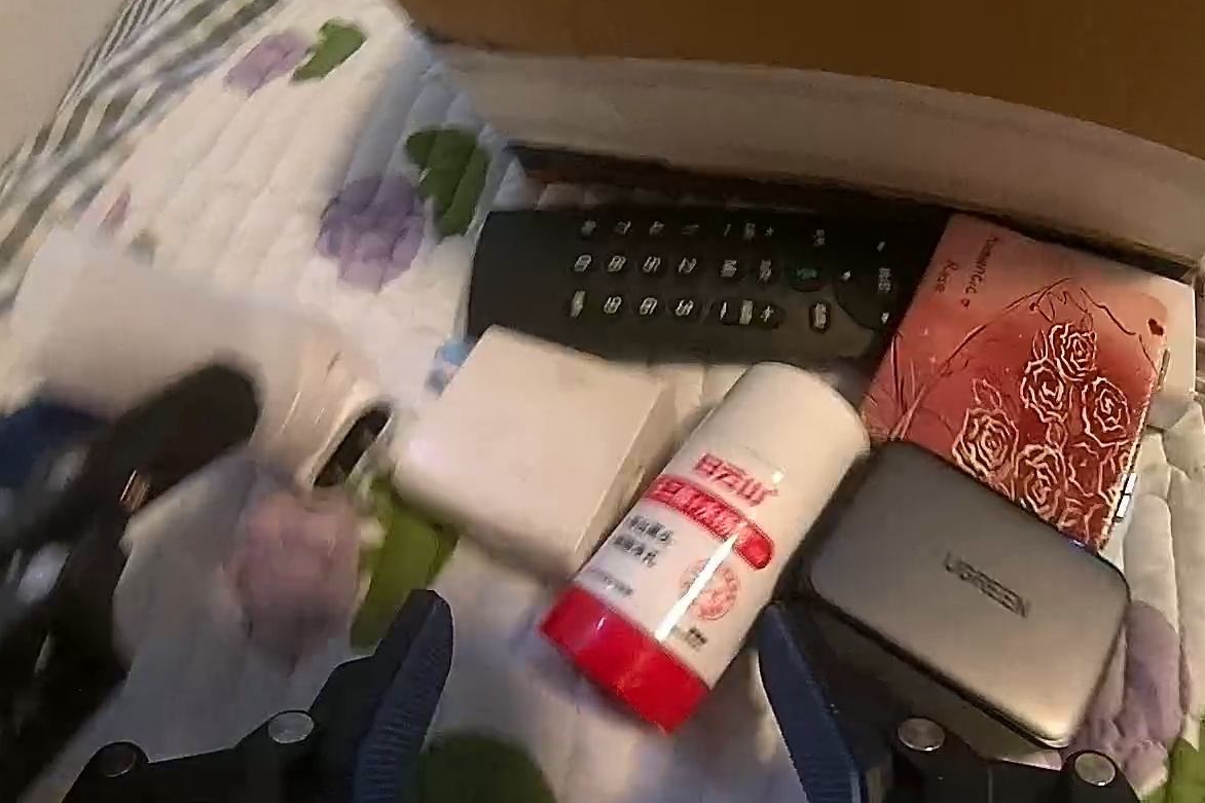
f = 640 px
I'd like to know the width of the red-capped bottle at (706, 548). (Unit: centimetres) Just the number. 2.9
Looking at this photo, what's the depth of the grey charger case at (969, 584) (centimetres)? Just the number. 9.6
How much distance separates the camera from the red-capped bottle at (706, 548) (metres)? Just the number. 0.107
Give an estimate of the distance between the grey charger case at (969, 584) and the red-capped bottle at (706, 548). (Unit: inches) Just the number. 1.9
